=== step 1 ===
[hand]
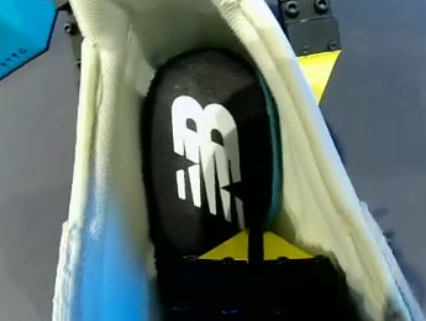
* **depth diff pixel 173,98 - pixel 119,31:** 0.037 m
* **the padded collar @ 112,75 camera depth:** 0.079 m
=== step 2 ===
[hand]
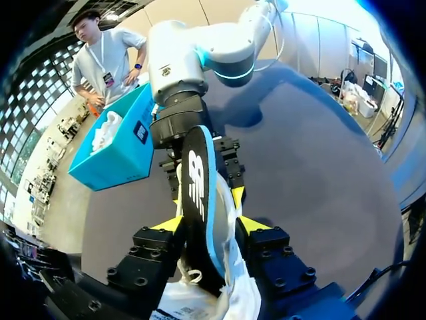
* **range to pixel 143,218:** 0.280 m
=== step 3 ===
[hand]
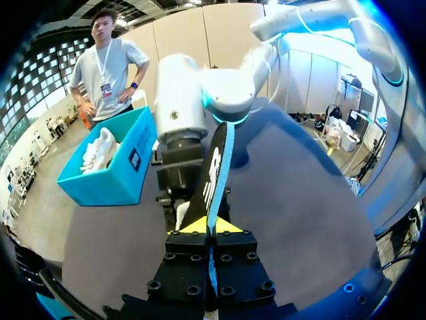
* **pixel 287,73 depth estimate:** 1.538 m
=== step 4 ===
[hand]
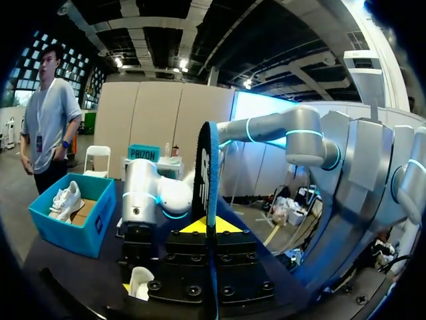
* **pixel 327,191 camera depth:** 0.456 m
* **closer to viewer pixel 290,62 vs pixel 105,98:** pixel 105,98
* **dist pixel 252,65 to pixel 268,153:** 4.383 m
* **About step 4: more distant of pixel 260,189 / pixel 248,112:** pixel 260,189
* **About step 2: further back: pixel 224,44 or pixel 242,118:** pixel 242,118
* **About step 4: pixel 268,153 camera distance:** 2.517 m
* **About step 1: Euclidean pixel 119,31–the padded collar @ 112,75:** 0.015 m
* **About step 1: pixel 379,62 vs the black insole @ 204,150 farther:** pixel 379,62
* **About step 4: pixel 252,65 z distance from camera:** 4.592 m
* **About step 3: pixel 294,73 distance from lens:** 1.563 m
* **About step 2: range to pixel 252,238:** 0.077 m
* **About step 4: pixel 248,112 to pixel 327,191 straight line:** 1.621 m
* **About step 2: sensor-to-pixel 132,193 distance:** 0.333 m
